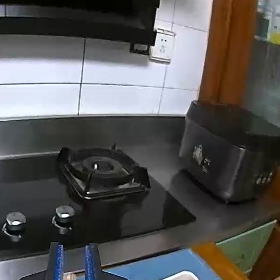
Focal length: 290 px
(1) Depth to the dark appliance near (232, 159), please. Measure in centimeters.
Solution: 78.0 cm
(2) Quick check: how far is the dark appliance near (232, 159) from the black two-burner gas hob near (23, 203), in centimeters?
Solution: 55.6 cm
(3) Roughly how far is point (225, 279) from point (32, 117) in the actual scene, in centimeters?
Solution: 70.0 cm
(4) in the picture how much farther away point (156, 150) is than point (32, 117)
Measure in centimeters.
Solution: 24.8 cm
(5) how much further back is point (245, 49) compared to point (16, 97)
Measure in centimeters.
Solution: 21.7 cm
